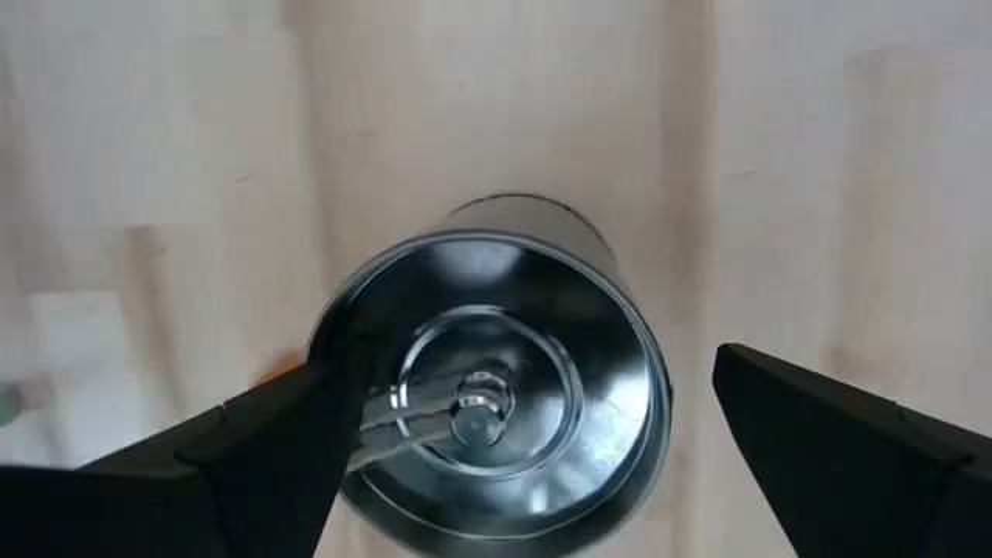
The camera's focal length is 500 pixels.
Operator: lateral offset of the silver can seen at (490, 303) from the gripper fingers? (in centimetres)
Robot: 1.2 to the left
